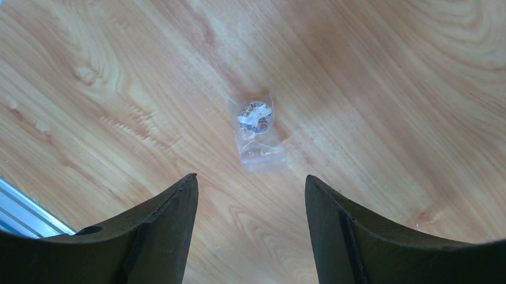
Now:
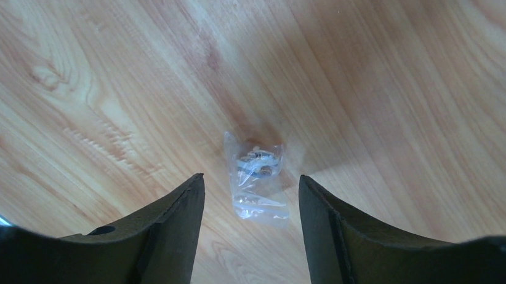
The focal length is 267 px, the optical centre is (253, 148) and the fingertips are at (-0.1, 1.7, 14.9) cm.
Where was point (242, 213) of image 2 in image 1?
[249, 167]
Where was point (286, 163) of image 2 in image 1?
[278, 114]
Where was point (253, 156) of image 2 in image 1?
[250, 108]
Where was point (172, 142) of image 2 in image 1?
[185, 114]
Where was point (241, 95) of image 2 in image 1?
[234, 62]
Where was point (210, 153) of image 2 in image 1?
[216, 117]
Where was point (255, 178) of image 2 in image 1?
[255, 133]
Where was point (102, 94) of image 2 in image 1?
[128, 81]
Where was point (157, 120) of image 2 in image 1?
[172, 96]
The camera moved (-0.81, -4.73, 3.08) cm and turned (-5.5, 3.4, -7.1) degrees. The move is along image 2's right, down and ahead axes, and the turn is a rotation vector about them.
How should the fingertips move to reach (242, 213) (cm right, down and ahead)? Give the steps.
Match in image 1: (249, 167)
Lens distortion: small
Corrected for the turn = (249, 167) rotated by (5.5, -3.4, 7.1) degrees = (232, 140)
Disparity in y = 140 − 213 = -73 px
Pixels from centre = 140 − 148 = -8 px
Depth = (focal length × move down − pixels from centre × move ahead) ÷ disparity = (267 × (-4.73) − (-8) × 3.08) ÷ (-73) = (-1262.91 − (-24.64)) ÷ (-73) = -1238.27 ÷ (-73) = 17.0 cm
Right of the camera = (x − centre x) × depth ÷ focal length = (242 − 253) × 17.0 ÷ 267 = -0.7 cm
Down from the camera = (y − centre y) × depth ÷ focal length = (213 − 148) × 17.0 ÷ 267 = 4.1 cm
Offset = (right, down, depth) − fingertips = (-0.7, 4.1, 17.0) − (-0.1, 1.7, 14.9) = (-0.6, 2.4, 2.1) cm
Between the fingers? no
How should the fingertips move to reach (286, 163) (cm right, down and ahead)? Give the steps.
Match in image 1: (278, 114)
Lens distortion: small
Corrected for the turn = (278, 114) rotated by (5.5, -3.4, 7.1) degrees = (268, 90)
Disparity in y = 90 − 163 = -73 px
Pixels from centre = 90 − 148 = -58 px
Depth = (focal length × move down − pixels from centre × move ahead) ÷ disparity = (267 × (-4.73) − (-58) × 3.08) ÷ (-73) = (-1262.91 − (-178.64)) ÷ (-73) = -1084.27 ÷ (-73) = 14.9 cm
Right of the camera = (x − centre x) × depth ÷ focal length = (286 − 253) × 14.9 ÷ 267 = 1.8 cm
Down from the camera = (y − centre y) × depth ÷ focal length = (163 − 148) × 14.9 ÷ 267 = 0.8 cm
Offset = (right, down, depth) − fingertips = (1.8, 0.8, 14.9) − (-0.1, 1.7, 14.9) = (1.9, -0.9, 0.0) cm
Between the fingers? maybe
